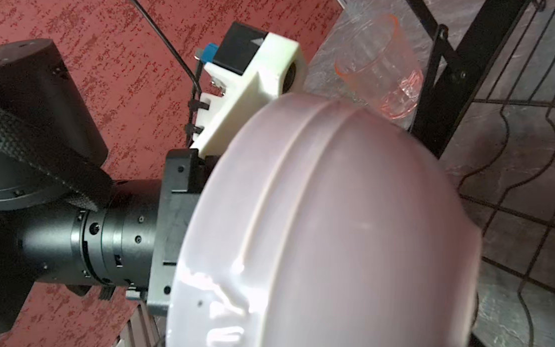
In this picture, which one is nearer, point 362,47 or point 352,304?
point 352,304

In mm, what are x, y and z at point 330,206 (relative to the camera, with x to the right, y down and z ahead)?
(12, 7, 72)

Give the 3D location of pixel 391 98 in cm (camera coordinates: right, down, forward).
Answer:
(13.1, -8.0, 36.6)

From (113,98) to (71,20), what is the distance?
0.120 metres

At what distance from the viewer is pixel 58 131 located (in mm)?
165

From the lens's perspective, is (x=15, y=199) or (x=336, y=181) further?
(x=15, y=199)

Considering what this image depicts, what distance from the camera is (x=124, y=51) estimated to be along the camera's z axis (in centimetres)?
57.9

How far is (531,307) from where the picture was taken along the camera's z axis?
0.209 m

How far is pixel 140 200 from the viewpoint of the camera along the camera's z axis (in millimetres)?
176

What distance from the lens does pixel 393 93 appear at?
361 millimetres

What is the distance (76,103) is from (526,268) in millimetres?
291

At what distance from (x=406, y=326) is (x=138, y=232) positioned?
0.442 feet

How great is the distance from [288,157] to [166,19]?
608 millimetres

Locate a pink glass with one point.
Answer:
(383, 76)

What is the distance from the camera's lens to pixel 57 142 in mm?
160

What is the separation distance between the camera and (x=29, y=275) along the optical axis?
195 mm

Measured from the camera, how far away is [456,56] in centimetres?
25.7

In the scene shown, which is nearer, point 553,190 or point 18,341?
point 553,190
